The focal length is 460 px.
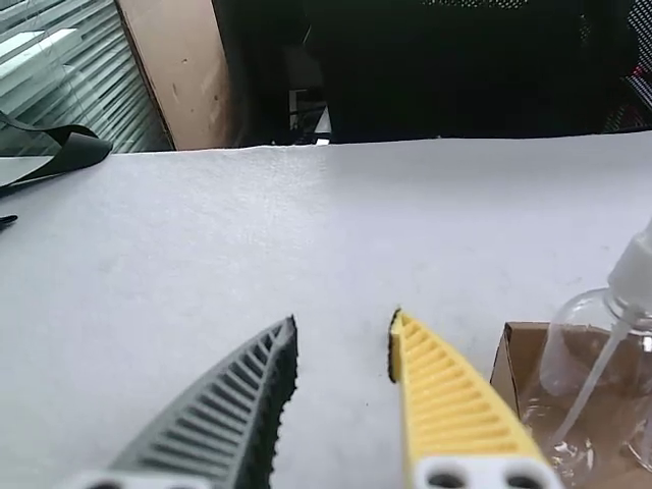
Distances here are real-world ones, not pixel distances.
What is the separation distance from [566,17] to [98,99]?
708mm

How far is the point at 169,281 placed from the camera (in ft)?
1.076

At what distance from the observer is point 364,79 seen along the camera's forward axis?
53.7 centimetres

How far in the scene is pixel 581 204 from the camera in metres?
0.342

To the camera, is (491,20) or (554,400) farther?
(491,20)

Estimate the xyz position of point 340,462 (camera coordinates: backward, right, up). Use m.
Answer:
(-0.224, 0.007, -0.105)

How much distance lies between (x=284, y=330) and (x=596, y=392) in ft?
0.394

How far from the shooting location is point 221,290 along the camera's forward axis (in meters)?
0.316

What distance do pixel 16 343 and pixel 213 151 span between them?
247 mm

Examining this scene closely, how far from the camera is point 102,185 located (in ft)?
1.418

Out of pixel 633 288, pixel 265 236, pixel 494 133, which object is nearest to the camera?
pixel 633 288

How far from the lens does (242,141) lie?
1.360 meters

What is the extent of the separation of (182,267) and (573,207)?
0.291 metres

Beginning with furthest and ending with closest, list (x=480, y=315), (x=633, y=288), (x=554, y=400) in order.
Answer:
1. (x=480, y=315)
2. (x=554, y=400)
3. (x=633, y=288)

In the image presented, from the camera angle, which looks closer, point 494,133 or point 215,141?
point 494,133

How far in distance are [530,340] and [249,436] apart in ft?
0.534

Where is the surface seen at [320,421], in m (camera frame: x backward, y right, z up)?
(-0.239, -0.003, -0.092)

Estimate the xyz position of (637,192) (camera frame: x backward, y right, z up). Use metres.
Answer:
(-0.346, 0.234, 0.039)

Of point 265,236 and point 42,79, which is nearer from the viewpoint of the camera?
point 265,236

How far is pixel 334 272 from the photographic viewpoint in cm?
31.7

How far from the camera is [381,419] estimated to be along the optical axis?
0.238 metres

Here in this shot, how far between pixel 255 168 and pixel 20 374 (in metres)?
0.245

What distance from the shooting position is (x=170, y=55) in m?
0.969
